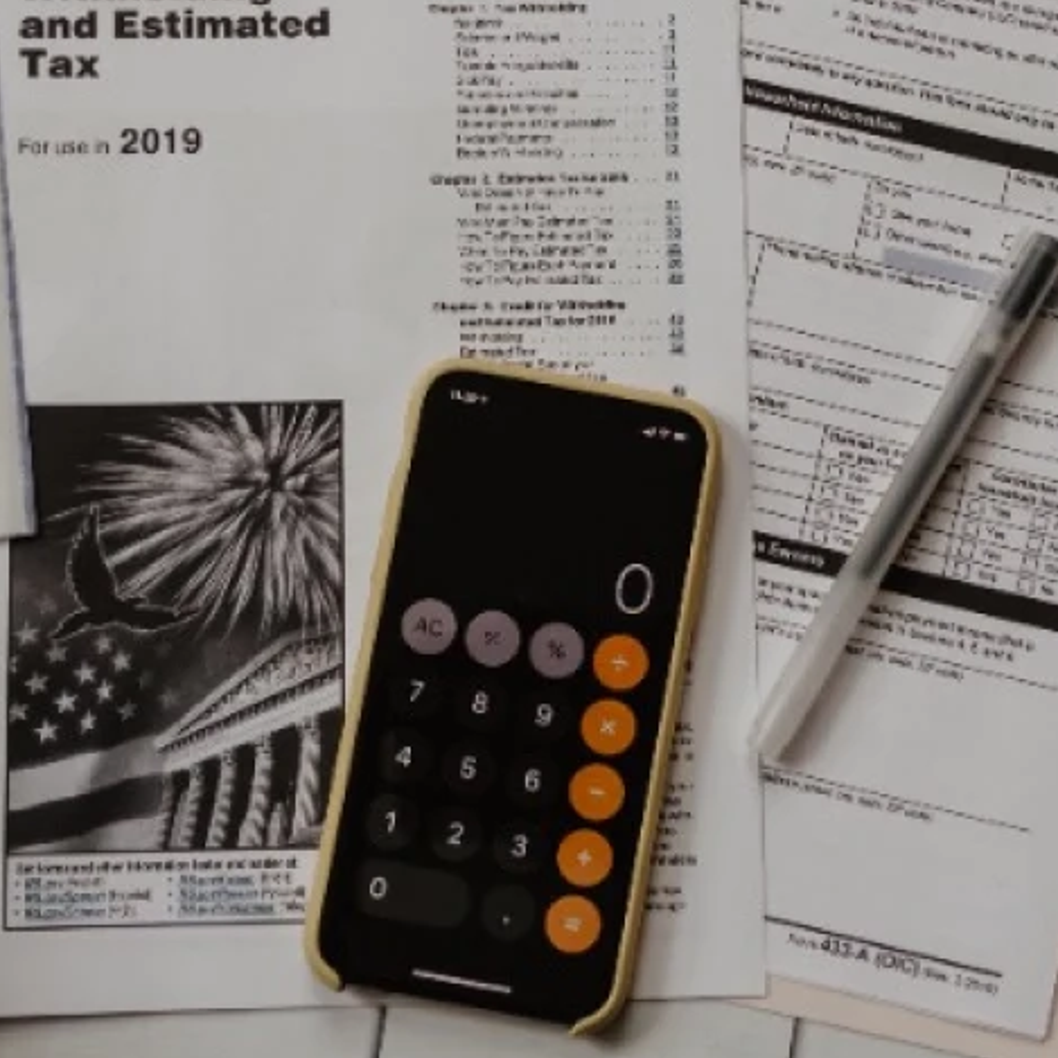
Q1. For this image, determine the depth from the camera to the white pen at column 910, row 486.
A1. Roughly 795mm.

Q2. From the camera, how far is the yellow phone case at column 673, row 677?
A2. Roughly 789mm.

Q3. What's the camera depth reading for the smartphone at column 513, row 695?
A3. Roughly 787mm.

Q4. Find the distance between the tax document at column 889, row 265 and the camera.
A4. Roughly 808mm.

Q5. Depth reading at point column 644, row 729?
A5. Roughly 788mm.

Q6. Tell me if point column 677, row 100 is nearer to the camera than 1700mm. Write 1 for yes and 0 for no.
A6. 1

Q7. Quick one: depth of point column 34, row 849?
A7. Roughly 786mm.

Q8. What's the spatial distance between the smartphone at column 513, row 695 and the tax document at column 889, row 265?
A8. Roughly 134mm.

